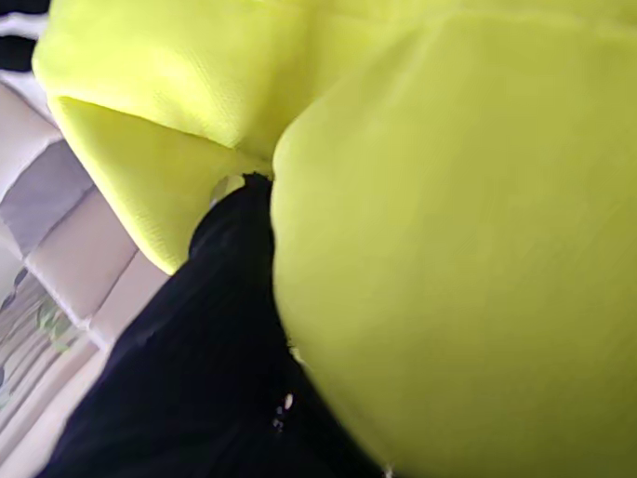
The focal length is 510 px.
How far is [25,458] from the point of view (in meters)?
0.664

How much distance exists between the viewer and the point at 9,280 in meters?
0.799

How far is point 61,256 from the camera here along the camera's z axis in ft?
2.627

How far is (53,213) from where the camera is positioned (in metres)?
0.841

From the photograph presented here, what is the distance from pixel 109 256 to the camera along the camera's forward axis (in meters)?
0.761

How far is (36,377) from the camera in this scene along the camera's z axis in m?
0.710

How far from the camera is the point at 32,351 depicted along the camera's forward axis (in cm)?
73.0

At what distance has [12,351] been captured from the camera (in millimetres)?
737

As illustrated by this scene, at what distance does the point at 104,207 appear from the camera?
806mm
